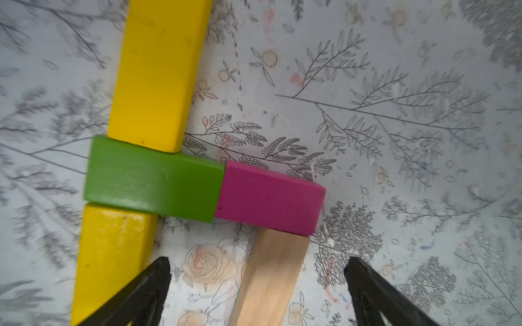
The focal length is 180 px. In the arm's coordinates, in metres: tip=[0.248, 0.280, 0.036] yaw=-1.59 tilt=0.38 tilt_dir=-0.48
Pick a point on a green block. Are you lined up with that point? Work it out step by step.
Green block: pixel (152, 177)
Spot straight below the gripper: (255, 249)
Gap right in the picture ≈ -0.051 m
Gap up in the picture ≈ 0.044 m
Picture right, in the arm's axes = (cos(yaw), sin(yaw)) = (cos(-1.59), sin(-1.59)) = (-0.019, -1.000)
Picture up, in the arm's axes = (-sin(yaw), cos(yaw)) = (1.000, -0.019)
Move = gap right · picture right + gap up · picture up = -0.051 · (-0.019, -1.000) + 0.044 · (1.000, -0.019) = (0.045, 0.050) m
Goal = tip + move = (0.248, 0.280) + (0.045, 0.050) = (0.293, 0.330) m
Distance to move = √(0.045² + 0.050²) = 0.067 m
Lined up (within 0.02 m)? 0.067 ≥ 0.02, so no
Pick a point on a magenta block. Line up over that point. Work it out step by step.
Magenta block: pixel (271, 197)
Spot straight below the gripper: (255, 249)
Gap right in the picture ≈ 0.009 m
Gap up in the picture ≈ 0.031 m
Picture right, in the arm's axes = (cos(yaw), sin(yaw)) = (cos(-1.59), sin(-1.59)) = (-0.019, -1.000)
Picture up, in the arm's axes = (-sin(yaw), cos(yaw)) = (1.000, -0.019)
Move = gap right · picture right + gap up · picture up = 0.009 · (-0.019, -1.000) + 0.031 · (1.000, -0.019) = (0.031, -0.010) m
Goal = tip + move = (0.248, 0.280) + (0.031, -0.010) = (0.279, 0.270) m
Distance to move = √(0.031² + (-0.010)²) = 0.033 m
Lined up before moving (within 0.02 m)? 0.033 ≥ 0.02, so no
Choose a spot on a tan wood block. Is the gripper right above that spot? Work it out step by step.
Tan wood block: pixel (271, 276)
Spot straight below the gripper: (255, 249)
Gap right in the picture ≈ 0.010 m
Gap up in the picture ≈ -0.017 m
Picture right, in the arm's axes = (cos(yaw), sin(yaw)) = (cos(-1.59), sin(-1.59)) = (-0.019, -1.000)
Picture up, in the arm's axes = (-sin(yaw), cos(yaw)) = (1.000, -0.019)
Move = gap right · picture right + gap up · picture up = 0.010 · (-0.019, -1.000) + (-0.017) · (1.000, -0.019) = (-0.017, -0.010) m
Goal = tip + move = (0.248, 0.280) + (-0.017, -0.010) = (0.231, 0.270) m
Distance to move = √((-0.017)² + (-0.010)²) = 0.01972 m
Lined up (within 0.02 m)? 0.01972 < 0.02, so yes
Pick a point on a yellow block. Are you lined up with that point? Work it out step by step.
Yellow block: pixel (157, 75)
Spot straight below the gripper: (255, 249)
Gap right in the picture ≈ -0.046 m
Gap up in the picture ≈ 0.087 m
Picture right, in the arm's axes = (cos(yaw), sin(yaw)) = (cos(-1.59), sin(-1.59)) = (-0.019, -1.000)
Picture up, in the arm's axes = (-sin(yaw), cos(yaw)) = (1.000, -0.019)
Move = gap right · picture right + gap up · picture up = -0.046 · (-0.019, -1.000) + 0.087 · (1.000, -0.019) = (0.088, 0.044) m
Goal = tip + move = (0.248, 0.280) + (0.088, 0.044) = (0.336, 0.324) m
Distance to move = √(0.088² + 0.044²) = 0.098 m
Lined up (within 0.02 m)? 0.098 ≥ 0.02, so no
